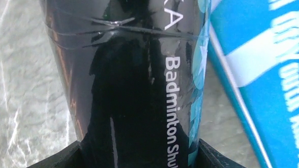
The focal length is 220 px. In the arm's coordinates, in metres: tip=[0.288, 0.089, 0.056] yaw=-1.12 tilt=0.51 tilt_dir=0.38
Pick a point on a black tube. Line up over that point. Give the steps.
Black tube: pixel (132, 67)
Spot straight below the gripper: (145, 140)
Offset right in the picture ≈ -0.003 m
Offset up in the picture ≈ 0.059 m
Picture right, in the arm's axes = (cos(yaw), sin(yaw)) = (cos(-1.12), sin(-1.12)) = (0.436, -0.900)
Picture up, in the arm's axes = (-sin(yaw), cos(yaw)) = (0.900, 0.436)
Move = offset right × picture right + offset up × picture up = -0.003 × (0.436, -0.900) + 0.059 × (0.900, 0.436) = (0.052, 0.028) m
New position = tip + move = (0.288, 0.089) + (0.052, 0.028) = (0.340, 0.117) m
Length of the move = √(0.052² + 0.028²) = 0.059 m
Already lined up (within 0.02 m)? 0.059 ≥ 0.02, so no
